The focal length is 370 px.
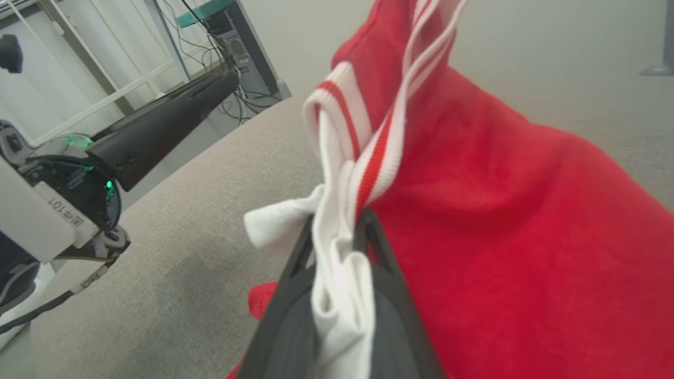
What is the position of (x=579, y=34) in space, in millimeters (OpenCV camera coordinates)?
(356, -228, 531)

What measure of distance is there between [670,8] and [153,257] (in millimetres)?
667

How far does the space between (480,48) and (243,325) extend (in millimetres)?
623

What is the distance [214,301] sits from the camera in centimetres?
25.6

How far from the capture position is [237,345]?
0.217 metres

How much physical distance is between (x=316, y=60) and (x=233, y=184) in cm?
68.4

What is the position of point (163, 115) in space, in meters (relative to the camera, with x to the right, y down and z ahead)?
(-0.112, -0.048, 0.236)

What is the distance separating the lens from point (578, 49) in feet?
1.789

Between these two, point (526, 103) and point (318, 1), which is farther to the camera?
point (318, 1)

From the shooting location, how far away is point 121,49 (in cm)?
213.6

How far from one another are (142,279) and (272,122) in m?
0.277

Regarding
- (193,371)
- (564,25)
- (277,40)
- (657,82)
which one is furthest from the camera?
(277,40)

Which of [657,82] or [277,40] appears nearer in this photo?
[657,82]

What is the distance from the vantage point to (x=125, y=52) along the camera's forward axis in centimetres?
213.7

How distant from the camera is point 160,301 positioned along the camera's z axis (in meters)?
0.283

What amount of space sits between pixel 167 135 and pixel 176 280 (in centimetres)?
12.5

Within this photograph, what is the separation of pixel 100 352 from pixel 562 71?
2.267 ft

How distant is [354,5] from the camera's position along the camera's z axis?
78.3cm

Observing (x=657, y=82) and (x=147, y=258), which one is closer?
(x=657, y=82)

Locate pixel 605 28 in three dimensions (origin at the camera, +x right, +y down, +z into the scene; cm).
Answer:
(37.5, -22.6, 50.3)

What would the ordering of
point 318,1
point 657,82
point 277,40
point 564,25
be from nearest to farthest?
point 657,82
point 564,25
point 318,1
point 277,40

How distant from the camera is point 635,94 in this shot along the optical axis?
10.30 inches

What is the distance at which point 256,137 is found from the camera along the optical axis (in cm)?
48.6
